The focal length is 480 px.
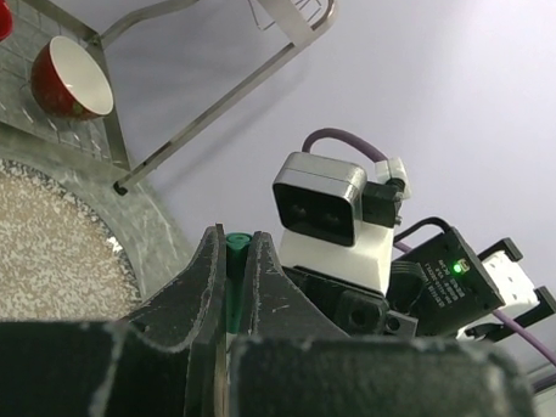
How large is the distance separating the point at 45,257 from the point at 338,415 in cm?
53.3

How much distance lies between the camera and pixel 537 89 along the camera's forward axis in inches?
28.48

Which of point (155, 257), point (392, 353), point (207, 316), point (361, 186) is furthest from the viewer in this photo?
point (155, 257)

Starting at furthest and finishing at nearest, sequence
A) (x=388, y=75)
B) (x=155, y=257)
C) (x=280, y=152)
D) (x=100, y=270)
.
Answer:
(x=280, y=152)
(x=388, y=75)
(x=155, y=257)
(x=100, y=270)

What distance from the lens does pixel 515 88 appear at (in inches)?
28.67

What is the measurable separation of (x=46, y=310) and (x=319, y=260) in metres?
0.34

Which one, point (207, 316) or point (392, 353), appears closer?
point (392, 353)

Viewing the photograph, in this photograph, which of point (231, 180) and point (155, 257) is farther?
point (231, 180)

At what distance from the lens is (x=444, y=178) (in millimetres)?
771

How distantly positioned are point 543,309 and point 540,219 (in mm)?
303

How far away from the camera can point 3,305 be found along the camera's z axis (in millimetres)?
424

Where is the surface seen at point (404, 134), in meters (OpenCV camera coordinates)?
(0.204, -0.120, 0.769)

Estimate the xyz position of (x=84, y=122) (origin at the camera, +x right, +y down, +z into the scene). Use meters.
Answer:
(-0.285, -0.127, 0.685)

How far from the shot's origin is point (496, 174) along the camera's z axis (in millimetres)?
756

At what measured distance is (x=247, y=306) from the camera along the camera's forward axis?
9.1 cm

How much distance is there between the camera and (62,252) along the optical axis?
526 mm

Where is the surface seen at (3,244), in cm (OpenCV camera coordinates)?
(-27.1, 3.6, 46.1)

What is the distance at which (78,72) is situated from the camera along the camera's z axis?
24.23 inches

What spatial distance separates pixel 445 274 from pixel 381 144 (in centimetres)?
51.7

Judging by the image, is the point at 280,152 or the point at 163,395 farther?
the point at 280,152

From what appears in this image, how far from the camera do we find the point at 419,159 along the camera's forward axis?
0.77 m

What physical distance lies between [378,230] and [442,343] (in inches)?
8.43

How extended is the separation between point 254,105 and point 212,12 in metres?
0.17
